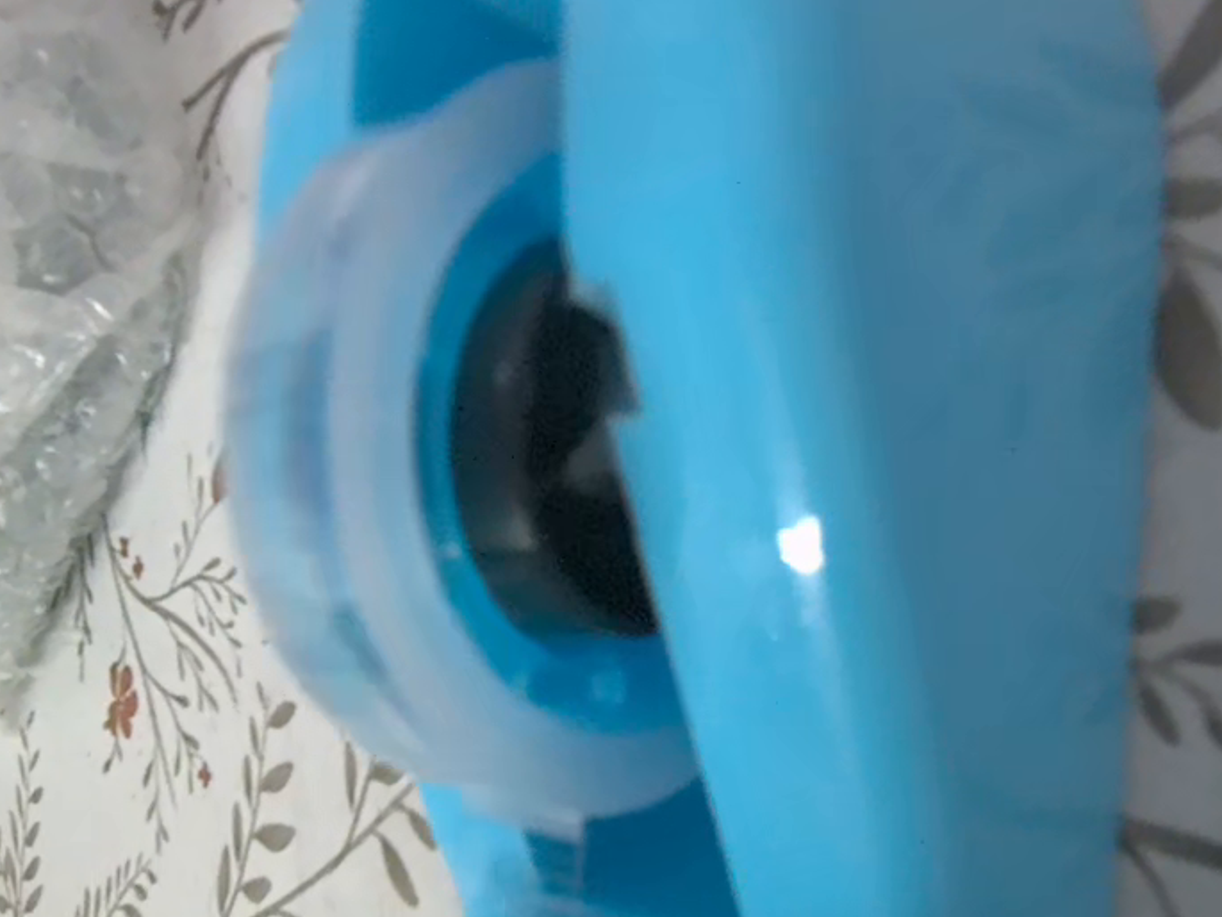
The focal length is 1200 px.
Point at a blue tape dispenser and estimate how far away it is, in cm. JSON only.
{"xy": [784, 512], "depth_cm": 6.4}
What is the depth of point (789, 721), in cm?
7.0
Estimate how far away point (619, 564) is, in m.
0.077
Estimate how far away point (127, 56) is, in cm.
17.7
